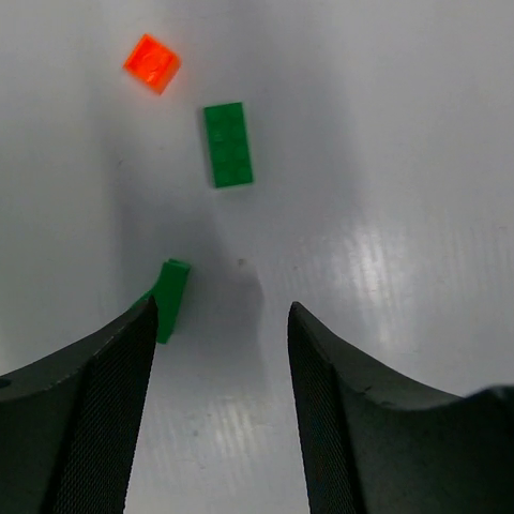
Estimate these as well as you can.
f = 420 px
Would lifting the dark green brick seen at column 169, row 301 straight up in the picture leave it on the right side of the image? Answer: no
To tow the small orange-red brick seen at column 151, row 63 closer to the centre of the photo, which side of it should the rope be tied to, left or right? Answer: right
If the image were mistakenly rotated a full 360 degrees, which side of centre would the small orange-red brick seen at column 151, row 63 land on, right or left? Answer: left
